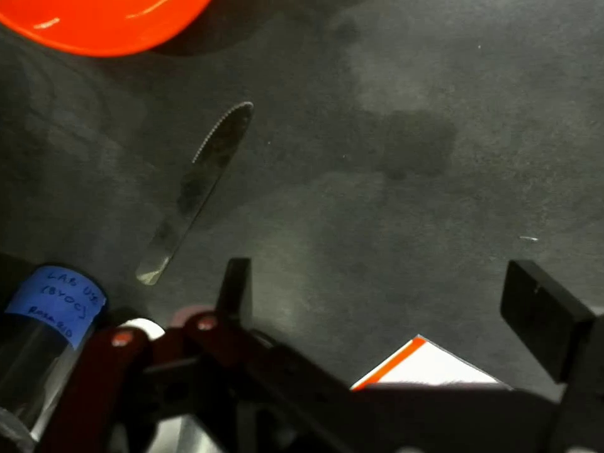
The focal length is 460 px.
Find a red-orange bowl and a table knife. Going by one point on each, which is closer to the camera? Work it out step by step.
Red-orange bowl: pixel (98, 28), depth ≈ 19.6 cm
Table knife: pixel (194, 195), depth ≈ 28.5 cm
Comparison: 19.6 < 28.5
Closer to the camera: red-orange bowl
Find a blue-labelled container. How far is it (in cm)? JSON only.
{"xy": [58, 302], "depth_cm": 30.8}
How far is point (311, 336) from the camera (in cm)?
34.5
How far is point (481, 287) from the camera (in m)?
0.296
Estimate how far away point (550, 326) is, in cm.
13.2
